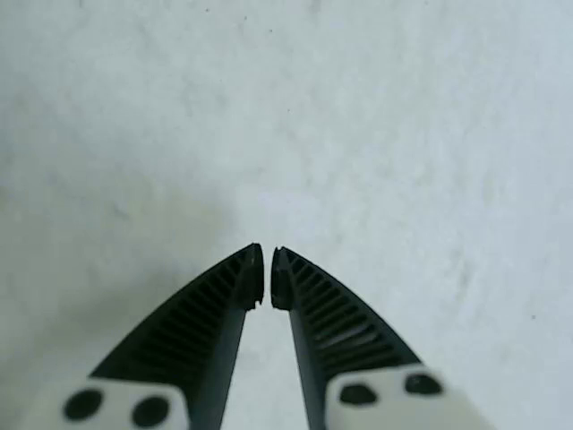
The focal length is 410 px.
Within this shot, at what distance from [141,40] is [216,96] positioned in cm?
3.2

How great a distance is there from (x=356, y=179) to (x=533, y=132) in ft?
0.400

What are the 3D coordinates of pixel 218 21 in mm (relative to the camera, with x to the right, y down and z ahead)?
(-24, -73, 159)

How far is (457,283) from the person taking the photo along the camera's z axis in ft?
0.664

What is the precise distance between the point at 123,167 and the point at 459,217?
0.159 metres

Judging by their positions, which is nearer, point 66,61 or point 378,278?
point 66,61

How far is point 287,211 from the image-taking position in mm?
167

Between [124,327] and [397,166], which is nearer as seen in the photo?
[124,327]

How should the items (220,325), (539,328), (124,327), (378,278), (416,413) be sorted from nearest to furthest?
(416,413), (220,325), (124,327), (378,278), (539,328)

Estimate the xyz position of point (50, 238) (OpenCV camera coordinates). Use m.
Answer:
(-0.075, 0.010, 0.133)

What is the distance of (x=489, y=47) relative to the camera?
217 mm

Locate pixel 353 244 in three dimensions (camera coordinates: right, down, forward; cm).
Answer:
(3.2, 1.5, 17.8)

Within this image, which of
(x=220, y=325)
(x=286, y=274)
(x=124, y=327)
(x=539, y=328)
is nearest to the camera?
(x=220, y=325)

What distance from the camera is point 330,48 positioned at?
178mm

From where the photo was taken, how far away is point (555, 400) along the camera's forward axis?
0.227m

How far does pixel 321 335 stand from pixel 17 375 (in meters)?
0.101

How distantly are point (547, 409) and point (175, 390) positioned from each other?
23.7cm

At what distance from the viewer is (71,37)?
138 mm

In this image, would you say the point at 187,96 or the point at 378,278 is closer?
the point at 187,96

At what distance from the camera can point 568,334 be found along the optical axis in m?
0.233

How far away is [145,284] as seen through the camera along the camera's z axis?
0.143 meters

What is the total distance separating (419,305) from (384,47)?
122mm

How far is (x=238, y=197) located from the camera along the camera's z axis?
0.158 meters
